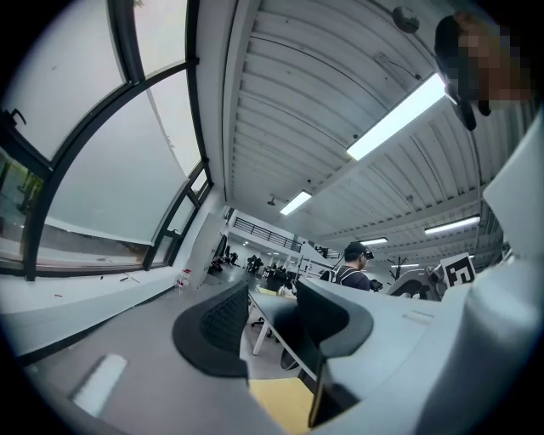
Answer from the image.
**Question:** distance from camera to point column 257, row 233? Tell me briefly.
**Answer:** Point column 257, row 233 is at a depth of 4.88 m.

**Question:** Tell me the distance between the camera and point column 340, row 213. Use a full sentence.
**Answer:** Looking through the camera, point column 340, row 213 is about 2.99 m away.

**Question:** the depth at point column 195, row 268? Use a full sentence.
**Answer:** The camera sees point column 195, row 268 at a depth of 2.37 m.

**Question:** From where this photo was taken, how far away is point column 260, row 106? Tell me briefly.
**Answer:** The camera depth at point column 260, row 106 is 1.35 m.

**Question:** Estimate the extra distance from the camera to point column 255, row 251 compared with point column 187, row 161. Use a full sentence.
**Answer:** Along the depth axis, point column 255, row 251 lies beyond point column 187, row 161 by 3.60 m.

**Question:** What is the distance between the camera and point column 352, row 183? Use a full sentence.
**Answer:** From where the picture was taken, point column 352, row 183 is about 2.01 m away.

